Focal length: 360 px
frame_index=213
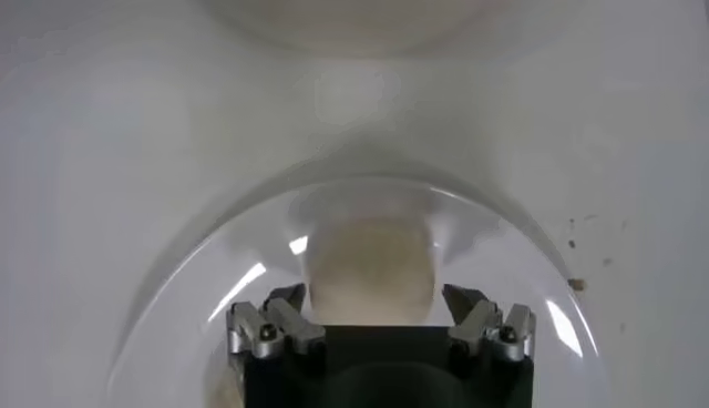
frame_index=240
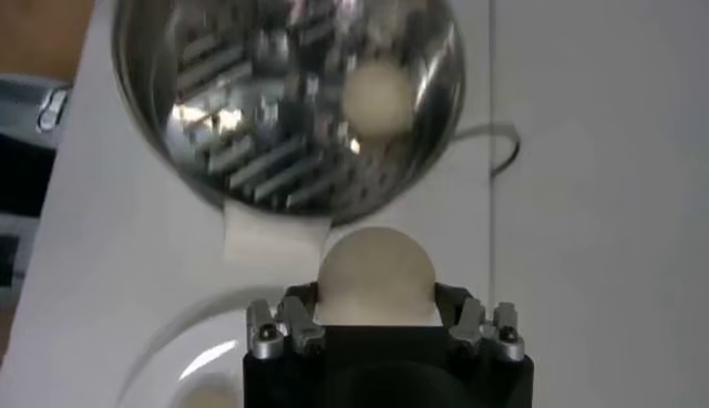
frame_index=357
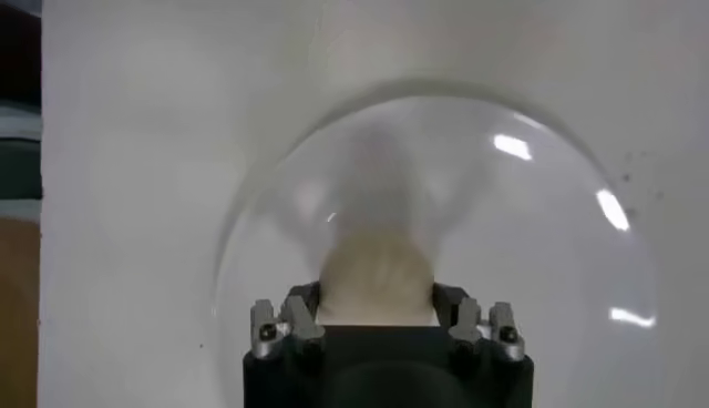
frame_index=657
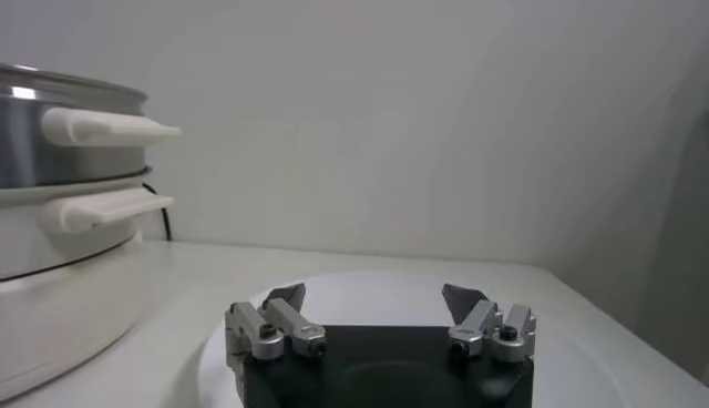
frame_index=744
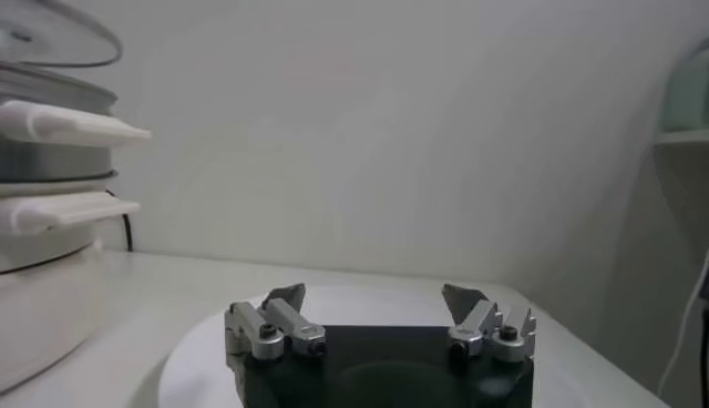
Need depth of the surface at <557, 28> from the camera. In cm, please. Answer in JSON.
{"answer_cm": 54}
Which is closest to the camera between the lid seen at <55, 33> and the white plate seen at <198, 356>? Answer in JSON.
{"answer": "white plate"}
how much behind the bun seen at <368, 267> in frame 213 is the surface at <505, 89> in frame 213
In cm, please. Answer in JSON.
{"answer_cm": 4}
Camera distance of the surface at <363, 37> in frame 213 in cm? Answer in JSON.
{"answer_cm": 26}
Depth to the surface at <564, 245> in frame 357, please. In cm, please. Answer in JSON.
{"answer_cm": 28}
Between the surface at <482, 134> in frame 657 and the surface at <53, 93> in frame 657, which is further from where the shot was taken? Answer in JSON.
{"answer": "surface at <482, 134> in frame 657"}
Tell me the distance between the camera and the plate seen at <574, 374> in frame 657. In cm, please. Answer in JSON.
{"answer_cm": 29}
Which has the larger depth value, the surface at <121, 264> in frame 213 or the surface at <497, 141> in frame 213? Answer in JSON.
{"answer": "surface at <497, 141> in frame 213"}
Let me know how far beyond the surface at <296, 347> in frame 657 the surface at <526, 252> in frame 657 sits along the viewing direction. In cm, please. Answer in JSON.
{"answer_cm": 45}
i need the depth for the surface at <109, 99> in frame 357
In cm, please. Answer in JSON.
{"answer_cm": 27}
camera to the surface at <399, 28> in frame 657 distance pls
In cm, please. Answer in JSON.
{"answer_cm": 53}
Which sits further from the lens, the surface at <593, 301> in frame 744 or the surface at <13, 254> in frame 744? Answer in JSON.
{"answer": "surface at <593, 301> in frame 744"}
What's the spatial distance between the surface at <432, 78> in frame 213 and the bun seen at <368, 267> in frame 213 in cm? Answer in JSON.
{"answer_cm": 15}
